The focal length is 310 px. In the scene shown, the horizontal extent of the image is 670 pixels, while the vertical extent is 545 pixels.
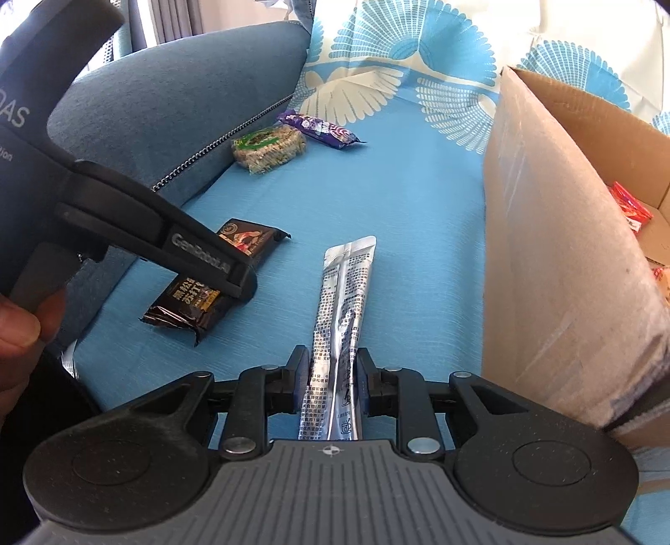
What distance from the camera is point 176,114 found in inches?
9.61

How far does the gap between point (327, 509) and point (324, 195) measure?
27.0 cm

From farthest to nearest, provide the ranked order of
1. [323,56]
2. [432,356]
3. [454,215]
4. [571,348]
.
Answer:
[323,56] → [454,215] → [432,356] → [571,348]

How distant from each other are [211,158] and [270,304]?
8.47 inches

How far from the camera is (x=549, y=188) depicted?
0.341ft

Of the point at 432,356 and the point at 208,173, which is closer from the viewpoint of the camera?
the point at 432,356

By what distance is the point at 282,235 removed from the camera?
23.7 centimetres

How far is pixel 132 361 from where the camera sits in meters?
0.176

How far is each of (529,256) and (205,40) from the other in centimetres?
41.4

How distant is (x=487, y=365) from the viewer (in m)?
0.158

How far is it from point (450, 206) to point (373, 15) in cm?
36.5

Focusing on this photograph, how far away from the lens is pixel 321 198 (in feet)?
0.926

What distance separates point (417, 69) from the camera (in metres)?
0.384

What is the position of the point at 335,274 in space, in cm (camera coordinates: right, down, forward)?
(0.2, -0.4, 19.4)

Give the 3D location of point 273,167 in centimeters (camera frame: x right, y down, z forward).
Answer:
(-6.6, -12.6, 33.0)

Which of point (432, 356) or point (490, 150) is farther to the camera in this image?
point (490, 150)

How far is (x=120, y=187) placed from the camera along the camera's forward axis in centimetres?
7.2

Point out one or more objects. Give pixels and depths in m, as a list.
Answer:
- cardboard box (545, 235): 0.106 m
- silver sachet (339, 319): 0.156 m
